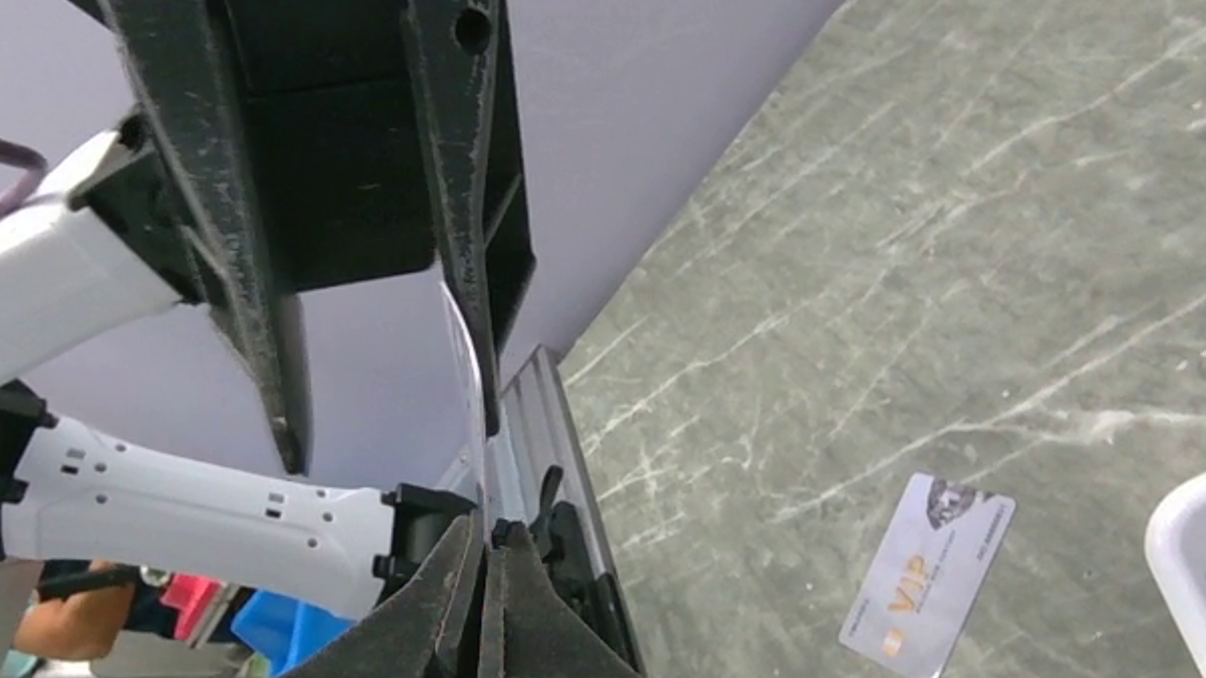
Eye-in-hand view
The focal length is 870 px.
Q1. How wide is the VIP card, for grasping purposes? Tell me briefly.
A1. Close to 4.8 centimetres.

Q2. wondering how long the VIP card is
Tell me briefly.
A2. Estimated 8.6 centimetres.

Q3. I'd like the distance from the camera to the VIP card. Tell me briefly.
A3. 37.2 centimetres or so.

